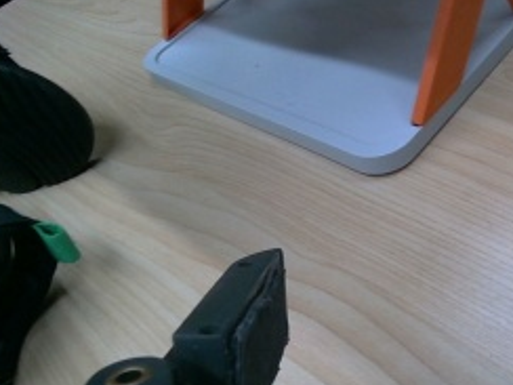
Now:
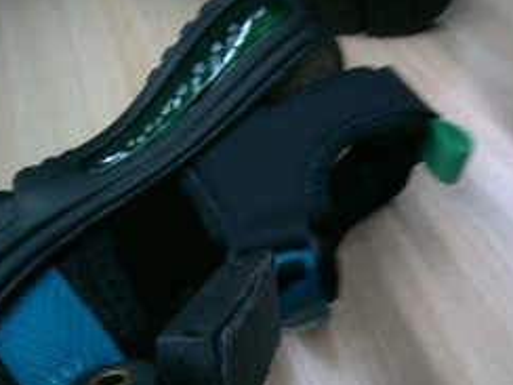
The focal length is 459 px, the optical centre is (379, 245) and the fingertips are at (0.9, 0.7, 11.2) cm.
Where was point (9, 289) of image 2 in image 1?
out of view
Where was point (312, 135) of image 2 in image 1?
out of view
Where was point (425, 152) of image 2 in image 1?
[47, 246]
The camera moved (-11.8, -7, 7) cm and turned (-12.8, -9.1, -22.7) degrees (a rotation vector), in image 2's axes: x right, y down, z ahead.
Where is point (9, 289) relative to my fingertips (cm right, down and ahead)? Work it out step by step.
Same point in image 1: out of view, so can't triangulate
Depth ~ 11.8 cm
Right of the camera = (x - centre x) * depth / focal length = (9 - 379) * 11.8 / 459 = -9.5 cm
Down from the camera = (y - centre y) * depth / focal length = (289 - 245) * 11.8 / 459 = 1.1 cm
Offset = (right, down, depth) - fingertips = (-9.5, 1.1, 11.8) - (0.9, 0.7, 11.2) = (-10.4, 0.4, 0.6) cm
Is that point where the fingertips would close? no
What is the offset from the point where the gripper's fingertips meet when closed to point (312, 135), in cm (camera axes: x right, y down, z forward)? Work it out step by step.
Same point in image 1: out of view, so can't triangulate
Depth ~ 13.3 cm
Right of the camera = (x - centre x) * depth / focal length = (312 - 379) * 13.3 / 459 = -1.9 cm
Down from the camera = (y - centre y) * depth / focal length = (135 - 245) * 13.3 / 459 = -3.2 cm
Offset = (right, down, depth) - fingertips = (-1.9, -3.2, 13.3) - (0.9, 0.7, 11.2) = (-2.8, -3.9, 2.1) cm
Is that point where the fingertips would close? no
